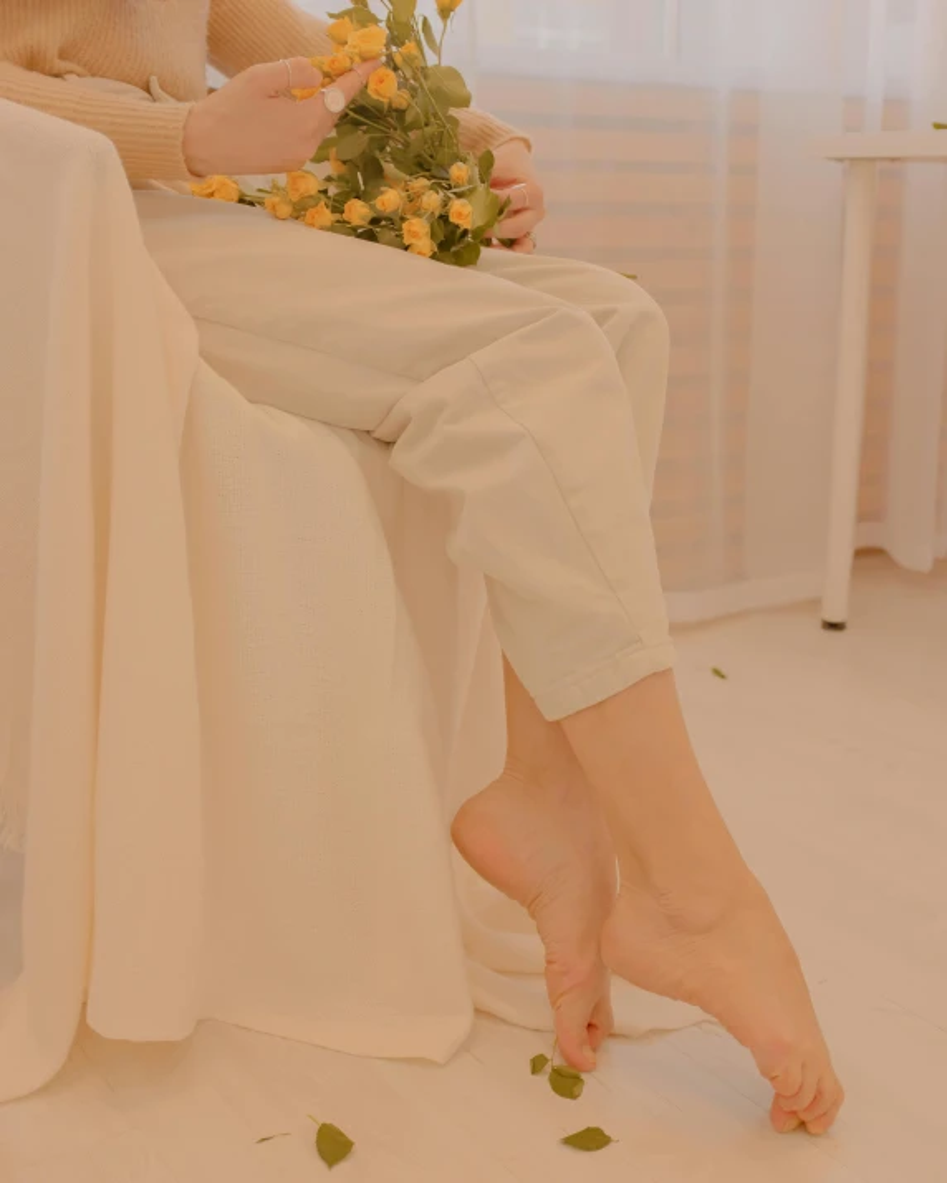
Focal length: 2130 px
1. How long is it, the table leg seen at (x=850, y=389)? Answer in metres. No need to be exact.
0.7 m
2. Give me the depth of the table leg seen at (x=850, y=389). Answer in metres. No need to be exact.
3.1 m
